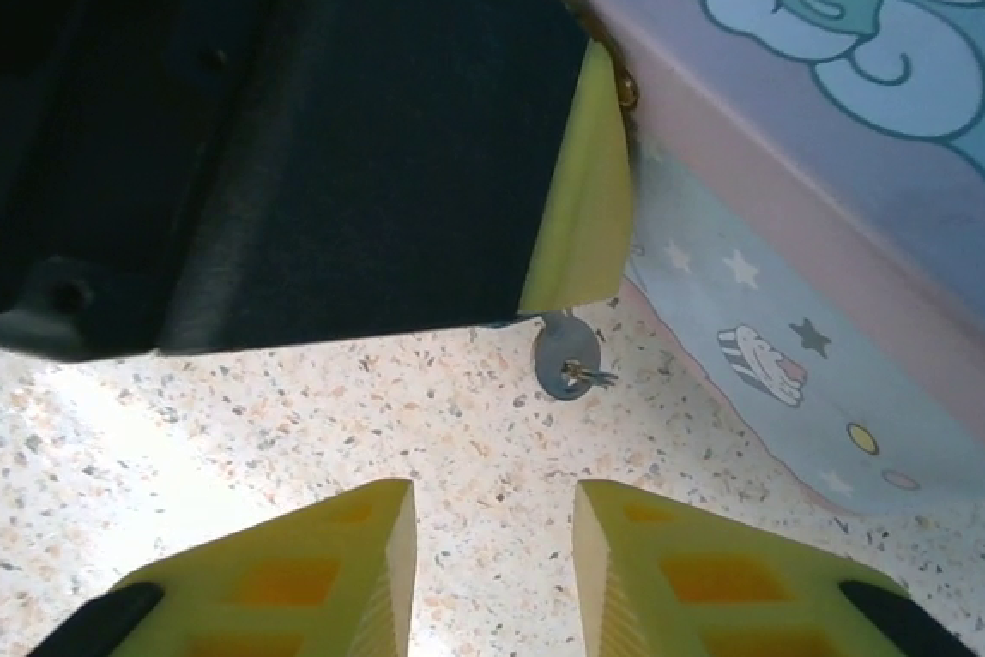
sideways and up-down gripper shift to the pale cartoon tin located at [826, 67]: right: 3.7cm, then up: 5.9cm
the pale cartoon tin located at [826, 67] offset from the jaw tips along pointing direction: 0.9cm
